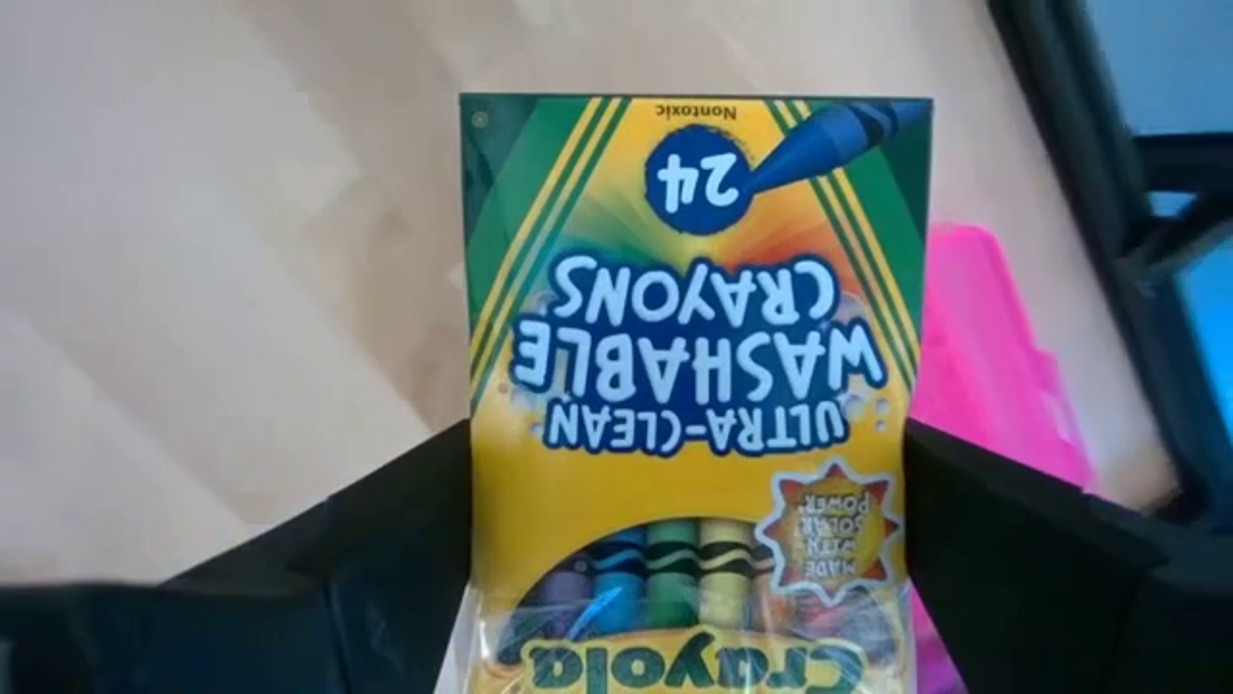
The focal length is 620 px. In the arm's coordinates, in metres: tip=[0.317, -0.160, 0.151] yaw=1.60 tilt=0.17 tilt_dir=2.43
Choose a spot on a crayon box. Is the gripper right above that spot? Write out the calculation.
Crayon box: at (686, 367)
Going straight down, the gripper lands at: (671, 454)
Gap right in the image: about -0.001 m
Gap up in the image: about 0.020 m
Image right, in the arm's axes = (cos(yaw), sin(yaw)) = (cos(1.60), sin(1.60)) = (-0.029, 1.000)
Image up, in the arm's axes = (-sin(yaw), cos(yaw)) = (-1.000, -0.029)
Move = gap right * image right + gap up * image up = -0.001 * (-0.029, 1.000) + 0.020 * (-1.000, -0.029) = (-0.020, -0.002) m
Goal = tip + move = (0.317, -0.160) + (-0.020, -0.002) = (0.297, -0.162) m
Length of the move = sqrt((-0.020)^2 + (-0.002)^2) = 0.02010 m
Lined up (within 0.02 m)? 0.02010 >= 0.02, so no
